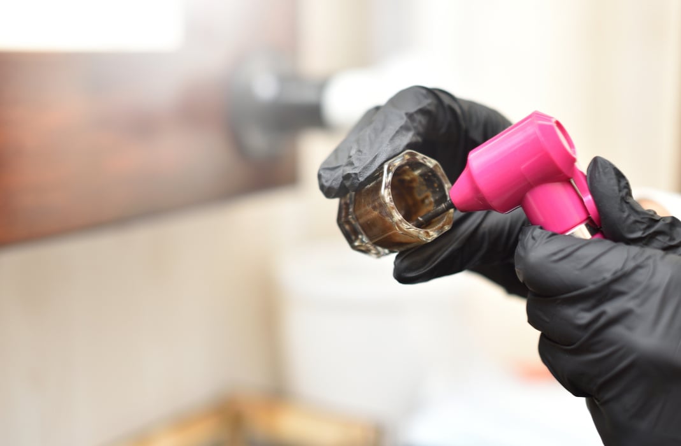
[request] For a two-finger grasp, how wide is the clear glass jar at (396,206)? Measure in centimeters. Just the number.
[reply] 3.1
